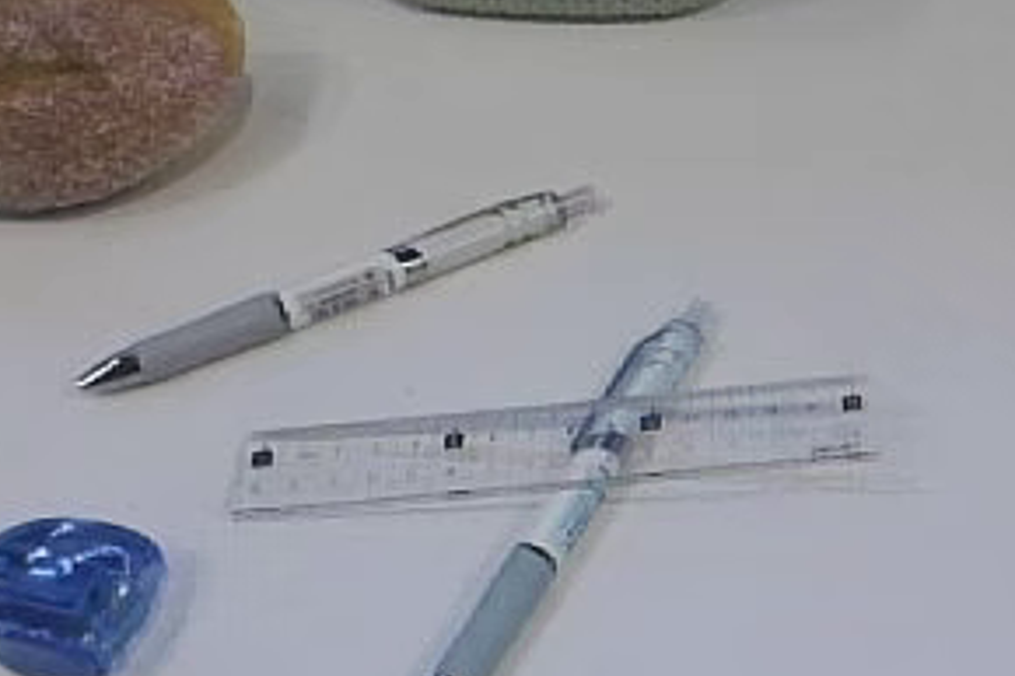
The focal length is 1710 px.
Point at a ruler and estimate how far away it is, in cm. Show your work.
Location: (764, 425)
Endpoints: (237, 477), (868, 419)
Size in the image = √((868 - 237)² + (477 - 419)²) = 634 px
Real size ≈ 15.9 cm
Distance from the camera = focal length × real size / size in the image = 1710 × 15.9 / 634 = 42.9 cm
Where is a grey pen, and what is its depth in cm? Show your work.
Location: (250, 320)
Endpoints: (79, 386), (598, 192)
Size in the image = √((598 - 79)² + (386 - 192)²) = 554 px
Real size ≈ 15.1 cm
Distance from the camera = focal length × real size / size in the image = 1710 × 15.1 / 554 = 46.6 cm
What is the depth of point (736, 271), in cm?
47.3
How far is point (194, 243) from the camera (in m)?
0.486
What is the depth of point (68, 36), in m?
0.458
